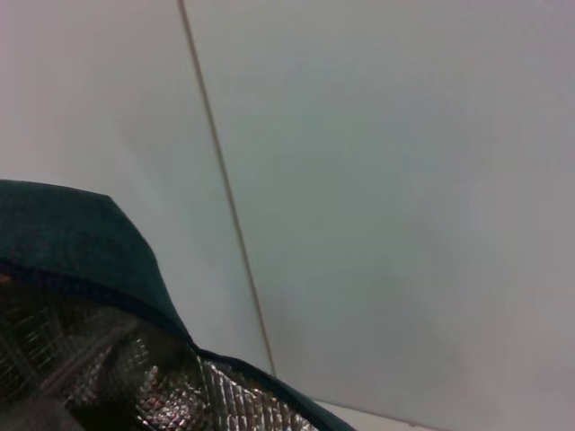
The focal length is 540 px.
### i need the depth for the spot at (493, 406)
Approx. 12.5in

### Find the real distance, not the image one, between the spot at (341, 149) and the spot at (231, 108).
Approx. 2.8in

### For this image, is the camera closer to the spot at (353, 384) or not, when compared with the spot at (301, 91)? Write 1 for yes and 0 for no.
0

